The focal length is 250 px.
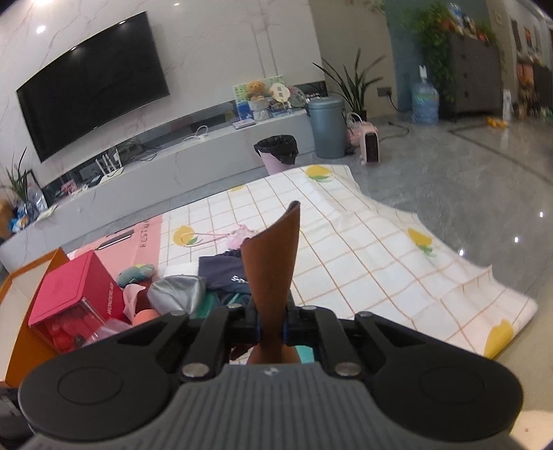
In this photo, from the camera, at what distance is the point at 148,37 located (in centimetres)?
120.1

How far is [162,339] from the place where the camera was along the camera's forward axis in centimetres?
6.9

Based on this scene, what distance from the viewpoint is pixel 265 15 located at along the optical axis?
4.603 ft

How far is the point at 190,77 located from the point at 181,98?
0.548 ft

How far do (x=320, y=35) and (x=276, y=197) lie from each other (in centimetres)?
185.0

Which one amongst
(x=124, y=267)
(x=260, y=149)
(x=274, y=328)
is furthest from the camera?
(x=260, y=149)

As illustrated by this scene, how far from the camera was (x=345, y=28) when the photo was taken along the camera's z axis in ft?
5.182

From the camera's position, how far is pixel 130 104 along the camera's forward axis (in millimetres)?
1423

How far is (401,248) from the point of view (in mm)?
352

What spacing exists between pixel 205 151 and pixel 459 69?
2523mm

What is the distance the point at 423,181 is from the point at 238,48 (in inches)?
60.11

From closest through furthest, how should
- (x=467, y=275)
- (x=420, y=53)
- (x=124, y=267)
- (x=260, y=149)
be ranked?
(x=467, y=275) → (x=124, y=267) → (x=260, y=149) → (x=420, y=53)

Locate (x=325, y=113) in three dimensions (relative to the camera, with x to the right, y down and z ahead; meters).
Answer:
(0.332, -0.756, 1.496)

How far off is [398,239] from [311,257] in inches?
5.47

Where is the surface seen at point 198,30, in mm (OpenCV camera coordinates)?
(-522, -1421, 1355)

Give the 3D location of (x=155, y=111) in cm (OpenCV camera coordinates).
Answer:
(-85.2, -88.3, 159.6)

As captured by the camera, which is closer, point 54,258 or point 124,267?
point 54,258

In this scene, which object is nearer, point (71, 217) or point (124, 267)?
point (124, 267)

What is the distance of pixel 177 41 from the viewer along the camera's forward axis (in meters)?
1.356

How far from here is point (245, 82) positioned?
65.76 inches

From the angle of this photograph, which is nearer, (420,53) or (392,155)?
(392,155)

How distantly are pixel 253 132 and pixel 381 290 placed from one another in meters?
1.556

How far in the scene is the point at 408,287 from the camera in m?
0.294
